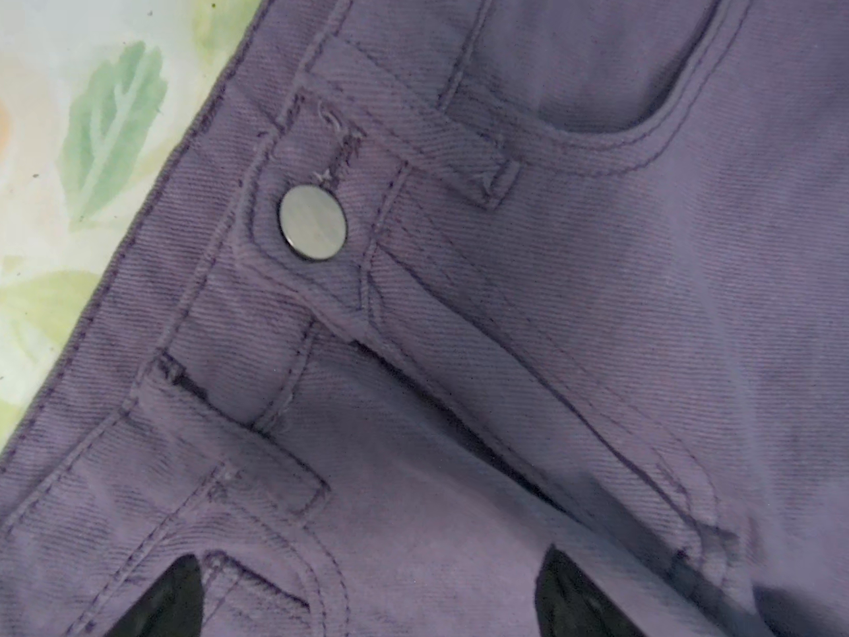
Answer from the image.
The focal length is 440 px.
Compute the left/right, up/down and forward/back components of the move to the button, in the hand frame. Report lengths in mm. left: 17 mm, up: 51 mm, forward: 55 mm
